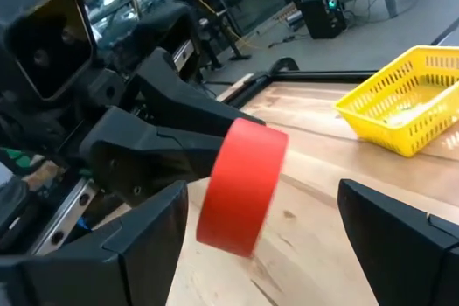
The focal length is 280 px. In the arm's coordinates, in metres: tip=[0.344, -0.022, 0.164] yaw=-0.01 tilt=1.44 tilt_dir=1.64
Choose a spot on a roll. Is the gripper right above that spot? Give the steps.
Roll: at (244, 184)
Going straight down, the gripper lands at: (271, 196)
Error right in the picture ~ -0.004 m
Error up in the picture ~ -0.006 m (measured in the arm's xy plane; from this camera angle, the point appears above the landing spot)
Picture right, in the arm's axes = (cos(yaw), sin(yaw)) = (cos(-0.01), sin(-0.01)) = (1.000, -0.010)
Picture up, in the arm's axes = (-sin(yaw), cos(yaw)) = (0.010, 1.000)
Move = error right * picture right + error up * picture up = -0.004 * (1.000, -0.010) + (-0.006) * (0.010, 1.000) = (-0.004, -0.006) m
New position = tip + move = (0.344, -0.022) + (-0.004, -0.006) = (0.340, -0.028) m
Distance to move = sqrt((-0.004)**2 + (-0.006)**2) = 0.007 m
Lined up (within 0.02 m)? 0.007 < 0.02, so yes
